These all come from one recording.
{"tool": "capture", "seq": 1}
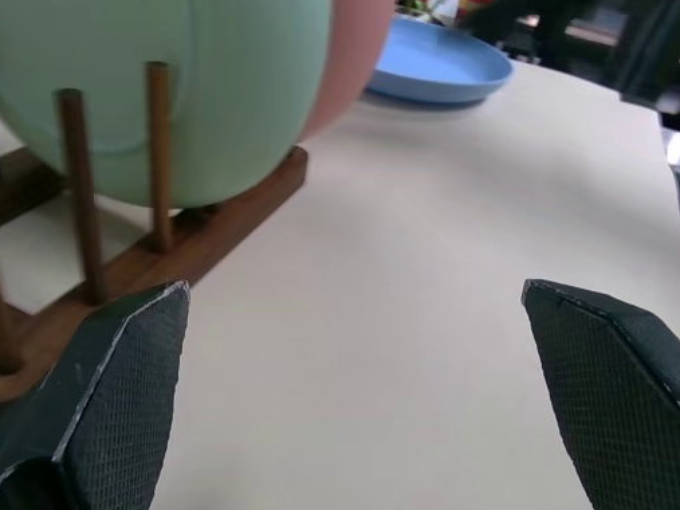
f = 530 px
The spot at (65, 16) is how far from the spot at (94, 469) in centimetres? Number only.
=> 18.7
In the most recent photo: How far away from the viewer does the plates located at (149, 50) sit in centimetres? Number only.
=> 18.4
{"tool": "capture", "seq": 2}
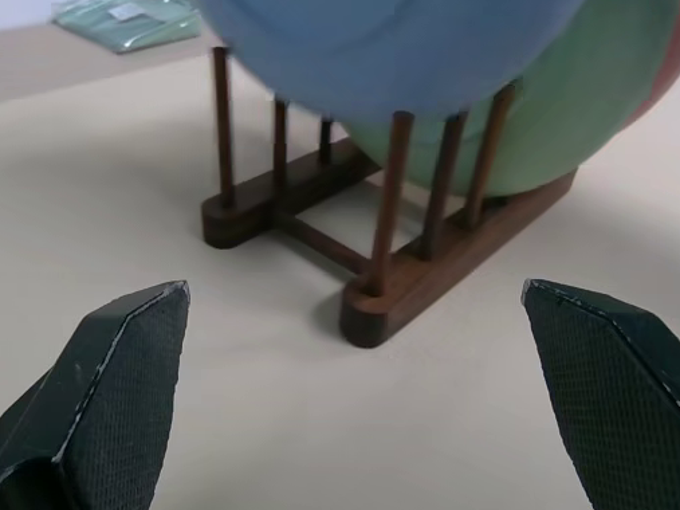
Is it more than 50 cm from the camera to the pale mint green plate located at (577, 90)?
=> no
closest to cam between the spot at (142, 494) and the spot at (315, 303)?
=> spot at (142, 494)
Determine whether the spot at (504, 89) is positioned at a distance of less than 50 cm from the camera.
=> yes
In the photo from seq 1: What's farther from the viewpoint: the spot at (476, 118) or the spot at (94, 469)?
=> spot at (476, 118)
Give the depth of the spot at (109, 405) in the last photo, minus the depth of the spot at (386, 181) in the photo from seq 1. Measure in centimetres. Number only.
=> -27.9
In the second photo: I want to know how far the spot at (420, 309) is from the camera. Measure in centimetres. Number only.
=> 24.5
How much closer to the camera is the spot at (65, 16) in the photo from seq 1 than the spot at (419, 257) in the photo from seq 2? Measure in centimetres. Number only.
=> 5.9
